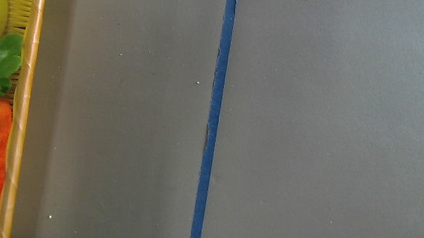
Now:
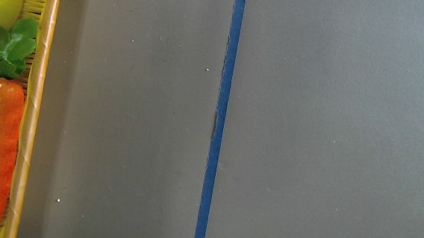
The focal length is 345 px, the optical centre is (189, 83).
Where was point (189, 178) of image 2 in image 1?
[182, 193]
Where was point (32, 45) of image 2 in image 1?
[17, 62]
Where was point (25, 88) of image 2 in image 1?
[11, 106]
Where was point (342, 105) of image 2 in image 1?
[335, 116]
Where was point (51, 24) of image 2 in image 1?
[35, 44]
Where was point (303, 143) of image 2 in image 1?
[296, 156]
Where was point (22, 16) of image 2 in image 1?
[7, 31]
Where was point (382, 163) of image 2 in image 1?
[377, 174]
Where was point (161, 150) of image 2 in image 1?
[152, 165]
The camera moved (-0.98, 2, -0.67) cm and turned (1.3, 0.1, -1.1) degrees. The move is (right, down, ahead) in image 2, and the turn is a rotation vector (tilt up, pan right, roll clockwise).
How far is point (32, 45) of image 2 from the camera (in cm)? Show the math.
Same point in image 1: (17, 62)
Lens distortion: small
Corrected for the turn = (17, 62) rotated by (-1.3, -0.1, 1.1) degrees = (17, 67)
Shift in y = 67 − 45 = 22 px
Pixels from centre = 67 − 83 = -16 px
Depth = (focal length × move down − pixels from centre × move ahead) ÷ shift = (345 × 2 − (-16) × (-0.67)) ÷ 22 = (690 − 10.72) ÷ 22 = 679.28 ÷ 22 = 30.9 cm
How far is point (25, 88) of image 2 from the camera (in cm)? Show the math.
Same point in image 1: (11, 106)
Lens distortion: small
Corrected for the turn = (11, 106) rotated by (-1.3, -0.1, 1.1) degrees = (9, 110)
Shift in y = 110 − 88 = 22 px
Pixels from centre = 110 − 83 = 27 px
Depth = (focal length × move down − pixels from centre × move ahead) ÷ shift = (345 × 2 − 27 × (-0.67)) ÷ 22 = (690 − (-18.09)) ÷ 22 = 708.09 ÷ 22 = 32.2 cm
